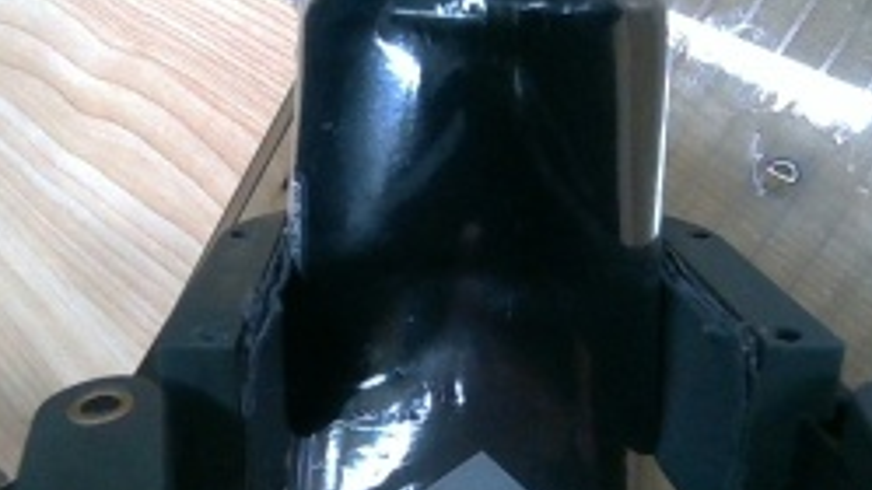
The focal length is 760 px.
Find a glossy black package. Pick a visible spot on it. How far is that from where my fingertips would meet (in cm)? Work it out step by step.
Where the fingertips would meet: pixel (458, 271), depth ~ 11.2 cm
Glossy black package: pixel (478, 180), depth ~ 7.6 cm
Forward = object depth - fingertip depth = 7.6 - 11.2 = -3.6 cm
Right of the fingertips ~ -0.1 cm
Down from the fingertips ~ -1.1 cm
Straight-line distance = sqrt(forward**2 + right**2 + down**2) = sqrt((-3.6)**2 + (-0.1)**2 + (-1.1)**2) = 3.8 cm
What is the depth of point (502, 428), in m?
0.077
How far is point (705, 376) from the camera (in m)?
0.077
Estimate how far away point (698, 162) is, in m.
0.181
